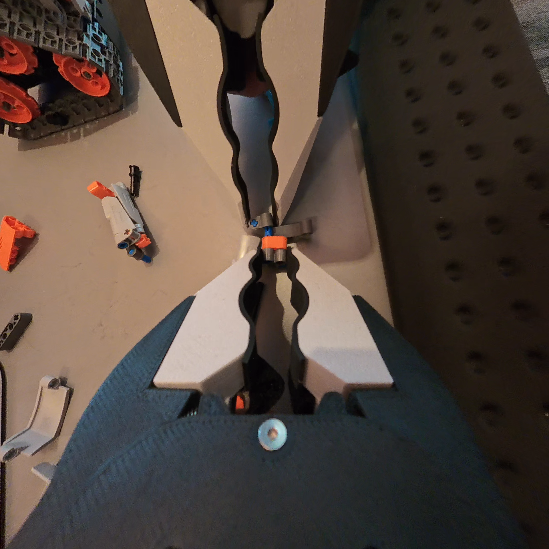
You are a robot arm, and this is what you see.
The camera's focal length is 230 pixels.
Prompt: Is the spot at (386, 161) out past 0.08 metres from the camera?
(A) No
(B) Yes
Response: (B)

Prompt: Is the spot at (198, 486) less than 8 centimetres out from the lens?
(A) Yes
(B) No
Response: (A)

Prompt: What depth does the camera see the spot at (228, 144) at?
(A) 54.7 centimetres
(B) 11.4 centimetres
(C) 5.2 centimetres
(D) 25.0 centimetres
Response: (B)

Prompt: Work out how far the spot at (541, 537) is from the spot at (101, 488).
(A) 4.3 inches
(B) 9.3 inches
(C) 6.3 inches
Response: (C)

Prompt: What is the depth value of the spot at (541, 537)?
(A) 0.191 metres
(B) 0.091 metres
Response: (B)

